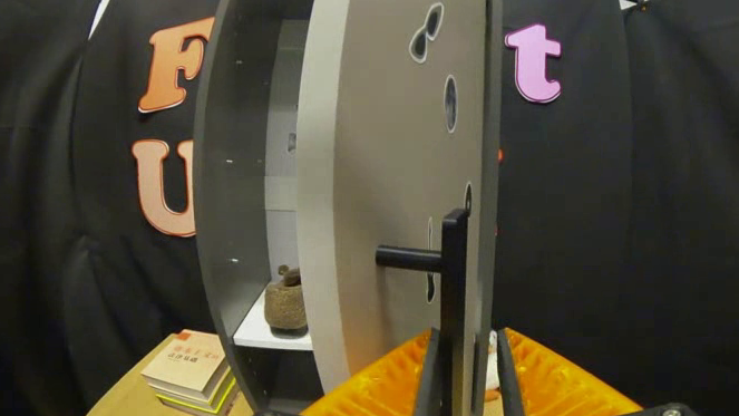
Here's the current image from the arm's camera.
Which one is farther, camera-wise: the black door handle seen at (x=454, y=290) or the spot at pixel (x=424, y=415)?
The black door handle seen at (x=454, y=290)

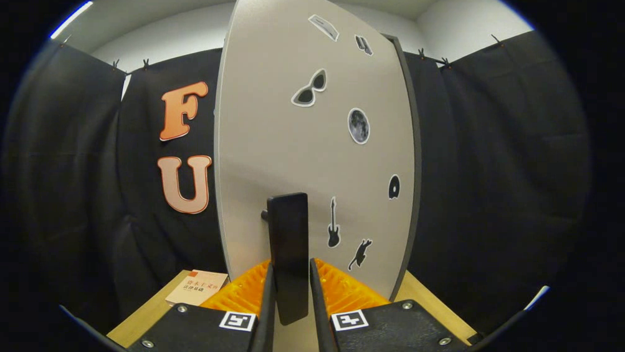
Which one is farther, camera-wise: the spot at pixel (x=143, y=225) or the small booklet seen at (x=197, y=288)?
The spot at pixel (x=143, y=225)

